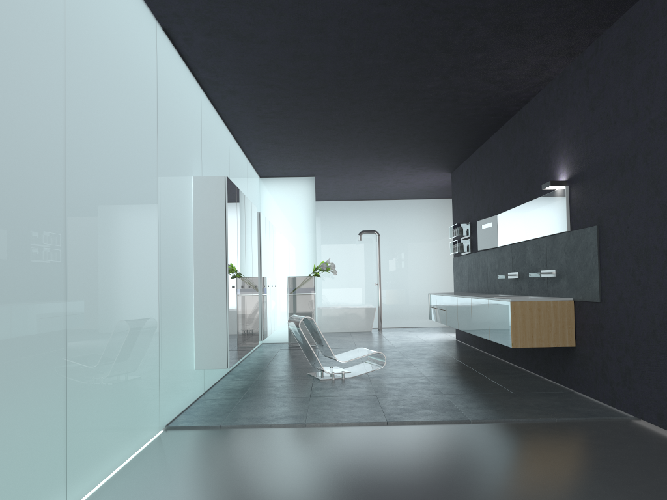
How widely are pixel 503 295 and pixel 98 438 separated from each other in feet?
22.2

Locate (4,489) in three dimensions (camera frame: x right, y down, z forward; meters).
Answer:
(-1.56, 1.08, 2.74)

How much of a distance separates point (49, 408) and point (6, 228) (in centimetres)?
104

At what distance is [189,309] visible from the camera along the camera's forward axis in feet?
21.0

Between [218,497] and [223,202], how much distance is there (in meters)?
3.77

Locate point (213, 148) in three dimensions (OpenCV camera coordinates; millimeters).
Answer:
(-1644, -1558, 7901)

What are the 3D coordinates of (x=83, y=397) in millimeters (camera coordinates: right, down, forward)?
(-1571, 847, 3623)

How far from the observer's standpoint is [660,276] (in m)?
4.93

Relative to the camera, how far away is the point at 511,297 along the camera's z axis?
7871mm

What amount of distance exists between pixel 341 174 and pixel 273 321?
377 centimetres

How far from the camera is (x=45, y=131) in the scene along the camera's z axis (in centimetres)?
320

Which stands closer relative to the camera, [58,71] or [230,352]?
[58,71]

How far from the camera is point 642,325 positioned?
17.1 feet

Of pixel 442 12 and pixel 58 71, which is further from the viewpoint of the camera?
pixel 442 12

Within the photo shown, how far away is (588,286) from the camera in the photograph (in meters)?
6.26

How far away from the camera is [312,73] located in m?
6.82

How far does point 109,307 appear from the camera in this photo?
4078 mm

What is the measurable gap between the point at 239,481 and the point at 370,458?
103 cm

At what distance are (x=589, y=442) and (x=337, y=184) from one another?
1046 cm

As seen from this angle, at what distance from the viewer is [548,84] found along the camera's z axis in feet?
24.1

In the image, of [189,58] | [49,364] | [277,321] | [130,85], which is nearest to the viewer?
[49,364]

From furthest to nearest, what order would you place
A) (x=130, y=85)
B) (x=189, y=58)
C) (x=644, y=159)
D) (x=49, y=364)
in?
(x=189, y=58), (x=644, y=159), (x=130, y=85), (x=49, y=364)

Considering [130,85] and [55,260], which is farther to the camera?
[130,85]
